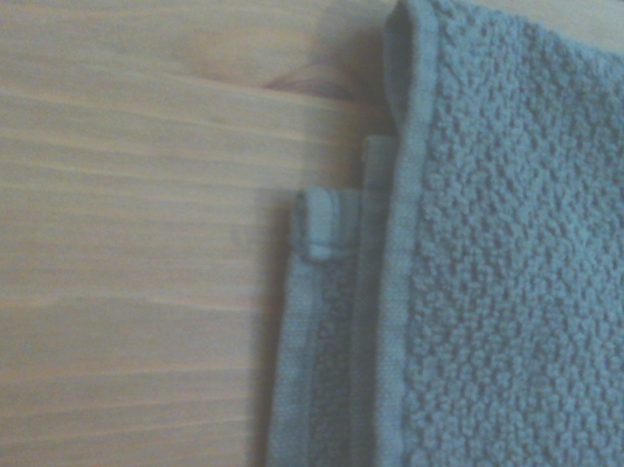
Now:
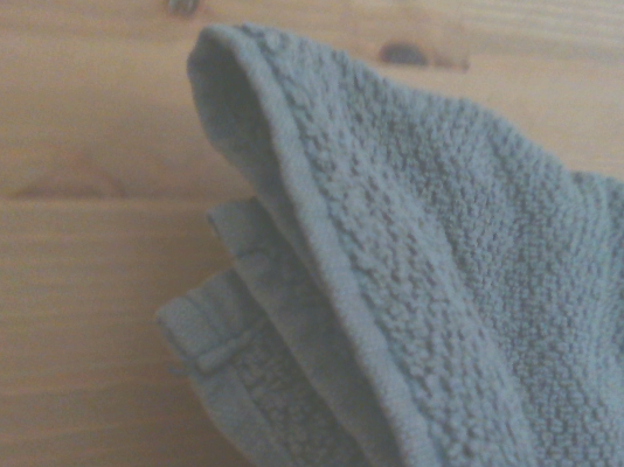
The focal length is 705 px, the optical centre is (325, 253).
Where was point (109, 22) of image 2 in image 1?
out of view
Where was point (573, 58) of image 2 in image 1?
out of view
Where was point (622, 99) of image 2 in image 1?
out of view
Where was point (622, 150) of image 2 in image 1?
out of view
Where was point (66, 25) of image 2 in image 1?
out of view
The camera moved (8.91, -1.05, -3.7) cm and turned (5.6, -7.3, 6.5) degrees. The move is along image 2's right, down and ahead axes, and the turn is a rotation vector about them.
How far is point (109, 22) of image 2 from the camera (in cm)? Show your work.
Match in image 1: out of view, so can't triangulate
Estimated depth: about 22.2 cm
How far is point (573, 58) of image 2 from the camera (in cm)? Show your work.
Match in image 1: out of view, so can't triangulate
Estimated depth: about 28.9 cm
